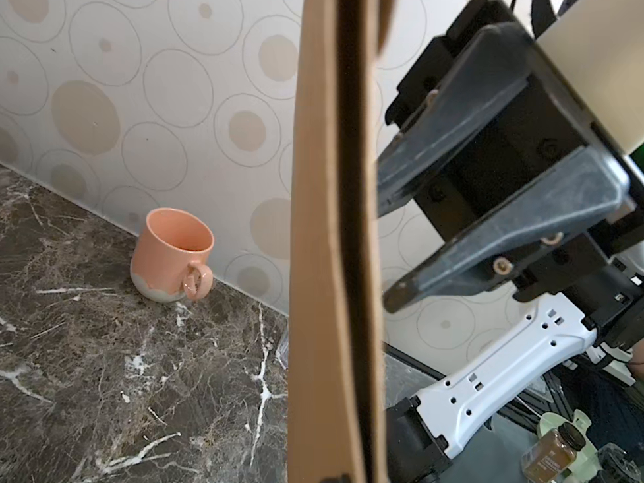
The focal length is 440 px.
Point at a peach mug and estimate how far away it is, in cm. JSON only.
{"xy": [176, 257], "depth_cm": 56.0}
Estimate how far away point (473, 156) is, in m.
0.174
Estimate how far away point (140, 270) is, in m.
0.584
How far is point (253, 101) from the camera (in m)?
0.657
